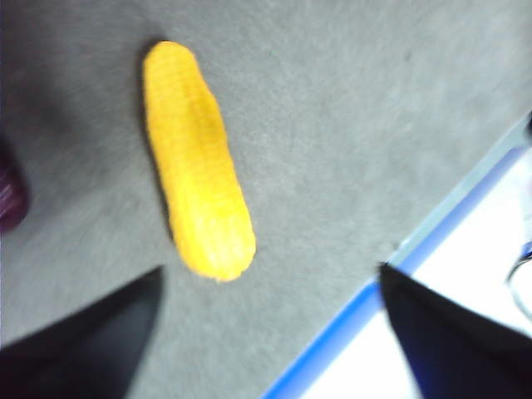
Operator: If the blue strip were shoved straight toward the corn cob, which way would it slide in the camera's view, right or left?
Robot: left
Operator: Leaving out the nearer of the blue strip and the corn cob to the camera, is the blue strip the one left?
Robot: yes
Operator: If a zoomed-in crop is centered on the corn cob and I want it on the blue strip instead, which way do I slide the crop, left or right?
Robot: right
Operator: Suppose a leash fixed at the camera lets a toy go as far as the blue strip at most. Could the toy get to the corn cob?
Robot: yes
